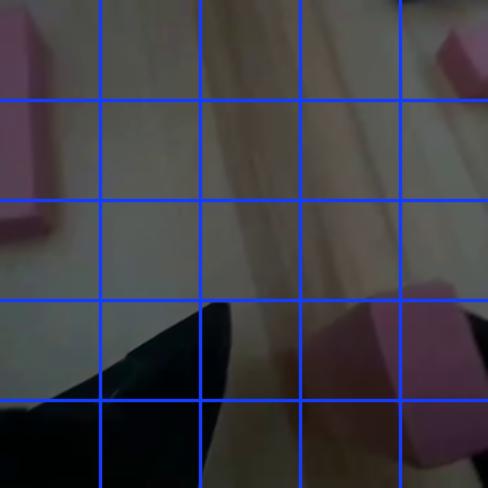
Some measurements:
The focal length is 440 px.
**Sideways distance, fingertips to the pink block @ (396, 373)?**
0.4 centimetres to the right.

